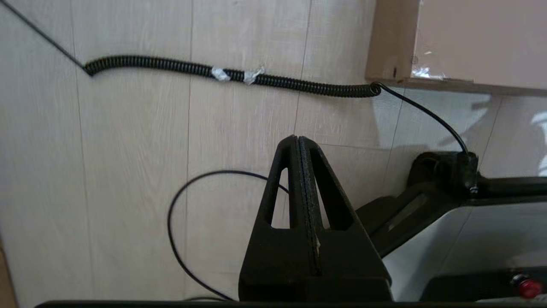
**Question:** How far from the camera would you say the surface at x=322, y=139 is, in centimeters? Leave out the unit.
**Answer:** 54.7

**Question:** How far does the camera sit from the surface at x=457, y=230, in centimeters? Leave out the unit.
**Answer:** 32.6

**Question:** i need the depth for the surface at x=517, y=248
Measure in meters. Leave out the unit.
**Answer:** 0.341

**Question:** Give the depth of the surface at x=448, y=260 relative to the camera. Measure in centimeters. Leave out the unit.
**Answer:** 34.0

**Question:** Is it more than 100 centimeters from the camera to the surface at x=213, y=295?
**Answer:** no

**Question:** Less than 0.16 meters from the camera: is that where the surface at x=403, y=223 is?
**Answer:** no

